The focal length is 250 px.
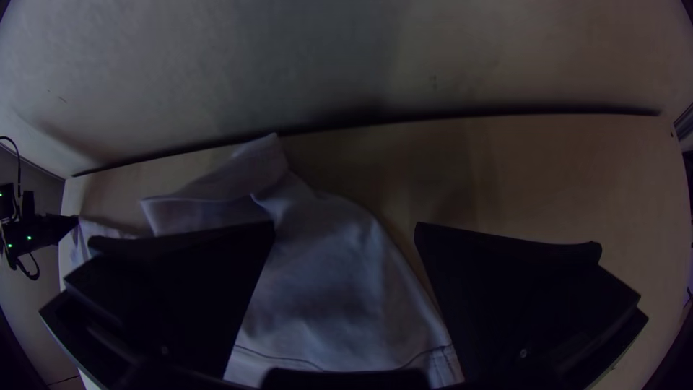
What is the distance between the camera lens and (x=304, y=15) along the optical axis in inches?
3.65

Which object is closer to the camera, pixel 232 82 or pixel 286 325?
pixel 286 325

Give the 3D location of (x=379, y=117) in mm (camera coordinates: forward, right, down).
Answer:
(161, 23, -31)

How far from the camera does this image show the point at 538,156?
11.0 centimetres

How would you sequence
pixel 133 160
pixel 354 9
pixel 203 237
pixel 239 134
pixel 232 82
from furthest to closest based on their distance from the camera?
1. pixel 133 160
2. pixel 239 134
3. pixel 232 82
4. pixel 354 9
5. pixel 203 237

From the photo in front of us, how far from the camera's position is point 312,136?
150mm

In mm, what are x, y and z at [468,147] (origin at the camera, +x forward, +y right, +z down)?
(123, 67, -9)

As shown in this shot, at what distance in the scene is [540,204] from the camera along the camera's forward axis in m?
0.102

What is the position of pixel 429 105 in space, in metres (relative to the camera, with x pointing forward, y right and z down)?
(0.148, 0.053, -0.037)

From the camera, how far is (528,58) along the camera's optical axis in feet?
0.325

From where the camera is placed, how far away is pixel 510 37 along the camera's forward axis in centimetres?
9.0

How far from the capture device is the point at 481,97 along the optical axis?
13.3cm

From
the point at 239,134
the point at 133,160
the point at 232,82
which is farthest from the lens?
the point at 133,160

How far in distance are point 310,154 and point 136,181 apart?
0.204 meters

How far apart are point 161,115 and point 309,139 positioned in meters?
0.134

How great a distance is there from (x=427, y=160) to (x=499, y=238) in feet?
0.225

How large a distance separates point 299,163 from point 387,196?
0.055m

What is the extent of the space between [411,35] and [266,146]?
9.2cm

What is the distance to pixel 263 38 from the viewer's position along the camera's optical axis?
10.5 centimetres

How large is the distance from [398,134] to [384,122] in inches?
1.24

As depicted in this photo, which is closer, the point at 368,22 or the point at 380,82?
the point at 368,22

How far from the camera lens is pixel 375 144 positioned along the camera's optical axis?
13.8 centimetres

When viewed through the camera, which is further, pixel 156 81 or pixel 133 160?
pixel 133 160
